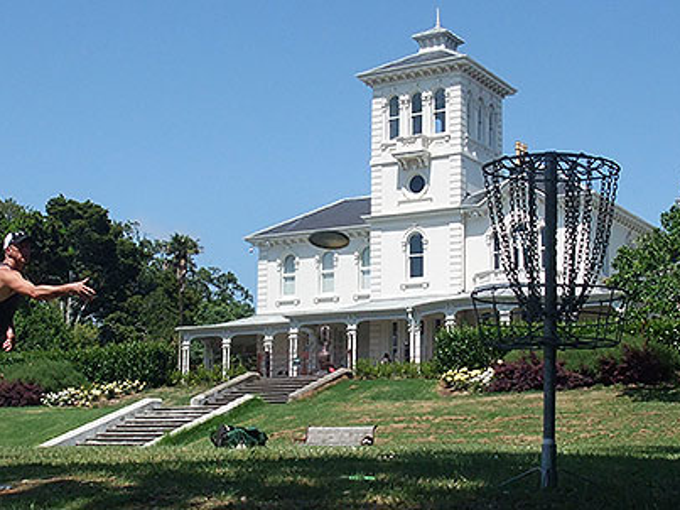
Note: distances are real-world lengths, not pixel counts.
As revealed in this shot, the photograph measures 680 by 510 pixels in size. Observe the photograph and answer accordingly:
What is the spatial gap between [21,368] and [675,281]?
78.1 ft

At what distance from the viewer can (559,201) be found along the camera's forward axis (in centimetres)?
1057

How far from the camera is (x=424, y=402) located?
35411 millimetres

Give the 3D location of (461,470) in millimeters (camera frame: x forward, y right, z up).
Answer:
(10746, 1027, -1815)

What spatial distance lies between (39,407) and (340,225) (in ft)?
52.2

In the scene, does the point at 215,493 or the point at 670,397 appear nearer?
the point at 215,493

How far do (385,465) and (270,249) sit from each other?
4268cm

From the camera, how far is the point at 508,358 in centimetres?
3708

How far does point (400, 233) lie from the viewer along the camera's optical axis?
4898 centimetres

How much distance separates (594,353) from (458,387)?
436 centimetres

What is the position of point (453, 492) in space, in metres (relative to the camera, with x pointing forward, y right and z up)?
(9.37, 0.83, -1.74)

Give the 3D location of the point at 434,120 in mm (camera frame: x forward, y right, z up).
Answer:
(48845, 3629, 5143)

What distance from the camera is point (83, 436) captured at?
103 feet

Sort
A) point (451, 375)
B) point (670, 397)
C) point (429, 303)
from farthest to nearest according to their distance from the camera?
point (429, 303) → point (451, 375) → point (670, 397)

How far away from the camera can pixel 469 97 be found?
49144 millimetres

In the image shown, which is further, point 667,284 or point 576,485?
point 667,284

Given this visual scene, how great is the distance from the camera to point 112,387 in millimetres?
44279

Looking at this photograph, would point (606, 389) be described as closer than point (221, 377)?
Yes

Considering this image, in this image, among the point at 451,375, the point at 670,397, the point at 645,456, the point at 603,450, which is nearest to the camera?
the point at 645,456

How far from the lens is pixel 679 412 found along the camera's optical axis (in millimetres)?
28470

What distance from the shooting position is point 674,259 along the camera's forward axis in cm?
3292

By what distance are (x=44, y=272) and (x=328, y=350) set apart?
24226mm

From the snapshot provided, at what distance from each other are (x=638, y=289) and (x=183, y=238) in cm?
4084
